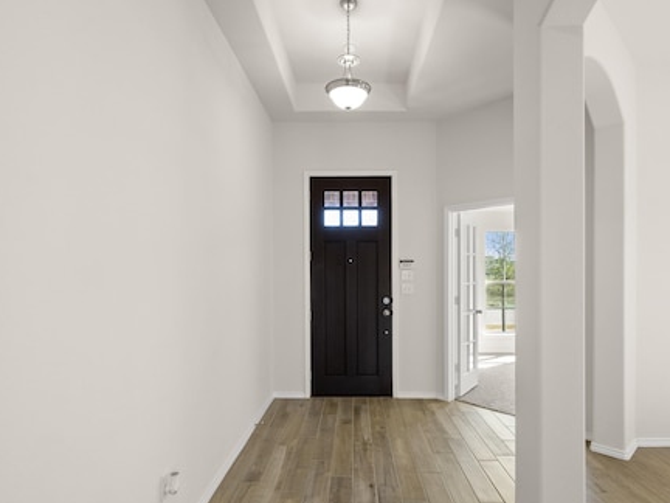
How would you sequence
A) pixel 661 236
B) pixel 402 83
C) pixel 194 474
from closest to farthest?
1. pixel 194 474
2. pixel 661 236
3. pixel 402 83

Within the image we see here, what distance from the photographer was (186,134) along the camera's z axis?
2529 millimetres

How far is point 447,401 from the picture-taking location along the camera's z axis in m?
4.76

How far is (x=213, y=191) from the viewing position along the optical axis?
297cm

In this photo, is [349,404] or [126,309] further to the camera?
[349,404]

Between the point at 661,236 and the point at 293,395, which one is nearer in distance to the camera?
the point at 661,236

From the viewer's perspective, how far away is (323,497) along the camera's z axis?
107 inches

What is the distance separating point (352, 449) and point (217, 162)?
234 centimetres

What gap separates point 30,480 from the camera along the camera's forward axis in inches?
49.0

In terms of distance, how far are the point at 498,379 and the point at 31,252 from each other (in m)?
5.73

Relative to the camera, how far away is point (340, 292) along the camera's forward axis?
5.03 meters

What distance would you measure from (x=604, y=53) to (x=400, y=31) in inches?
57.3

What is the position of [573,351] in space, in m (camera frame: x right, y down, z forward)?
(1.09, 0.46, 2.03)

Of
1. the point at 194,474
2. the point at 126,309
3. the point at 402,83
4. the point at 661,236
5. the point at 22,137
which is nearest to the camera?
the point at 22,137

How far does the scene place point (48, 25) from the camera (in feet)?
4.55

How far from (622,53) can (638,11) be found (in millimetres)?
400

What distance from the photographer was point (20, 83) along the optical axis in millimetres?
1264

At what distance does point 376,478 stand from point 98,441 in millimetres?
1956

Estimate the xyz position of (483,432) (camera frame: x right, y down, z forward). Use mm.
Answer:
(1287, 1570, 3853)

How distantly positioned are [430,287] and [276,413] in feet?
6.80

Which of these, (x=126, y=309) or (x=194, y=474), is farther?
(x=194, y=474)

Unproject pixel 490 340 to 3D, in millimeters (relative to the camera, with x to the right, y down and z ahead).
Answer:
(2845, 1633, 8169)

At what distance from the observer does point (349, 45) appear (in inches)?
150
